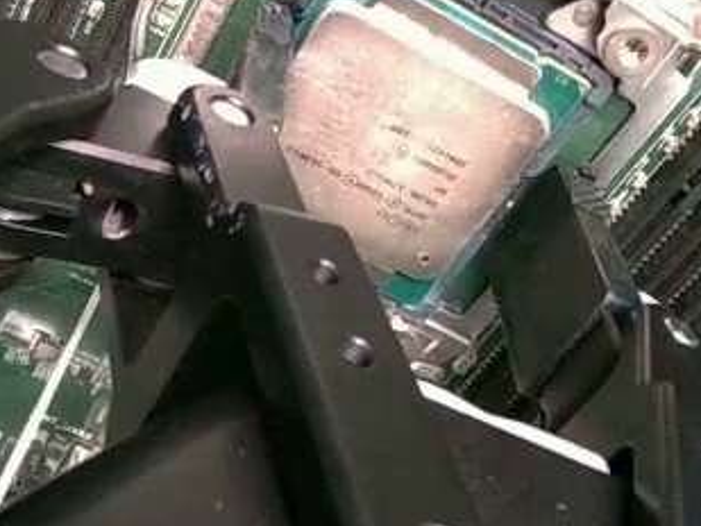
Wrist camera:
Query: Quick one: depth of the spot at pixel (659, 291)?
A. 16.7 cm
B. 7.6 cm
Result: A
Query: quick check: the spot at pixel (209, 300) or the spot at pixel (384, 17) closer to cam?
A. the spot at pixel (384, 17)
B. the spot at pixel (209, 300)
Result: B
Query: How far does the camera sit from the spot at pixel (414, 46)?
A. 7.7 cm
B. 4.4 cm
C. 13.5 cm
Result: C
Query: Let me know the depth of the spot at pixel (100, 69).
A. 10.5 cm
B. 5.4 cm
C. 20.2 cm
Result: A
